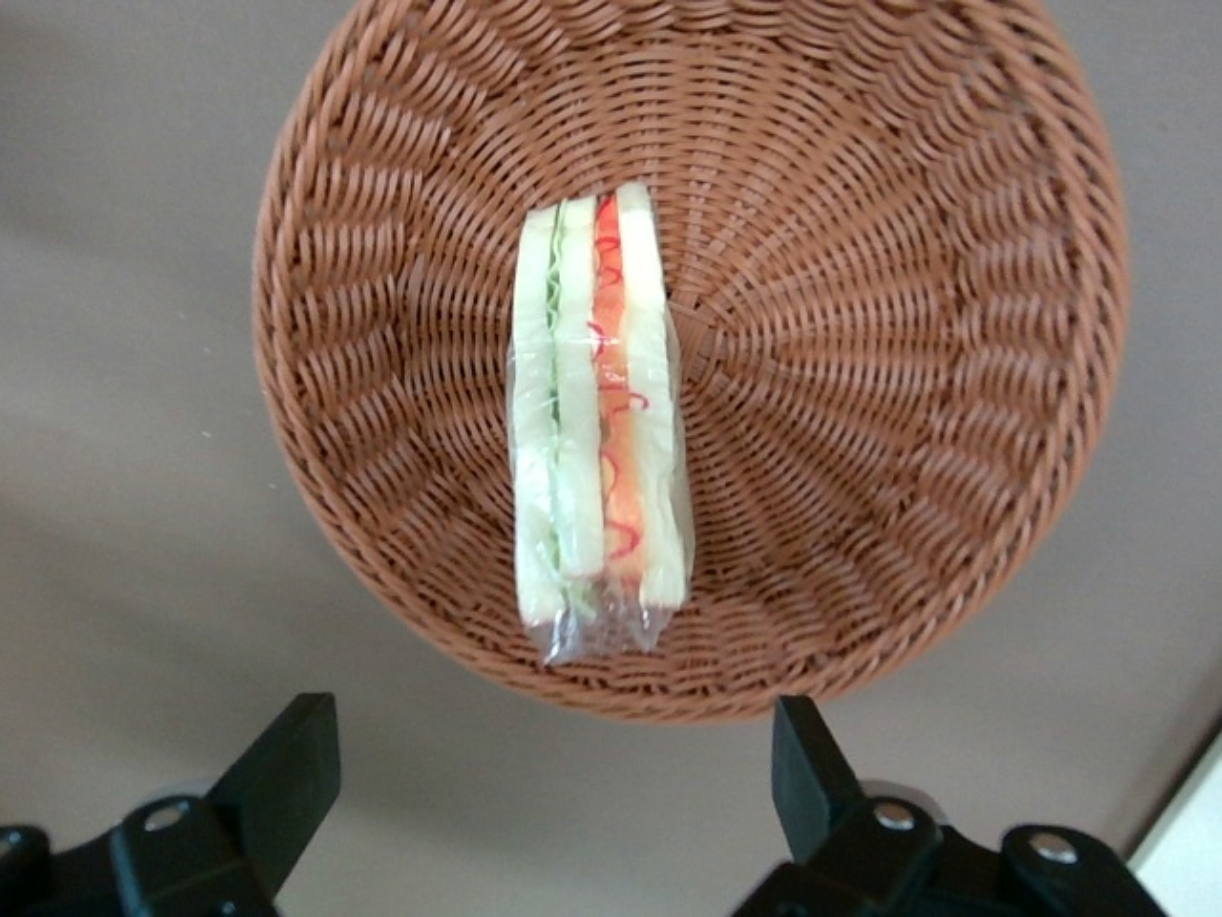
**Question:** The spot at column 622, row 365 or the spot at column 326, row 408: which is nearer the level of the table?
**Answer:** spot at column 326, row 408

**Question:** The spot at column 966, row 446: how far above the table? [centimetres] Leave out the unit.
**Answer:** 2.7

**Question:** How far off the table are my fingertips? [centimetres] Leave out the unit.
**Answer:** 16.7

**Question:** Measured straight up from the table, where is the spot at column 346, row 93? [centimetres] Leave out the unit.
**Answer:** 5.0

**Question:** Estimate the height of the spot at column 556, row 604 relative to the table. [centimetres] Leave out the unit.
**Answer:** 12.4

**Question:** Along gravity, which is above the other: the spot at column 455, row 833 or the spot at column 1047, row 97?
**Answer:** spot at column 1047, row 97

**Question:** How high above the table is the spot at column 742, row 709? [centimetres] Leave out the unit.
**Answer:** 5.2

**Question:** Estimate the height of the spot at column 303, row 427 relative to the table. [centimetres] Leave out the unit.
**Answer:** 5.3

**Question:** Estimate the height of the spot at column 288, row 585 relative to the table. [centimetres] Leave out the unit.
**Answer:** 0.0

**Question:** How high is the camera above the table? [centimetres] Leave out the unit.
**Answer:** 30.4

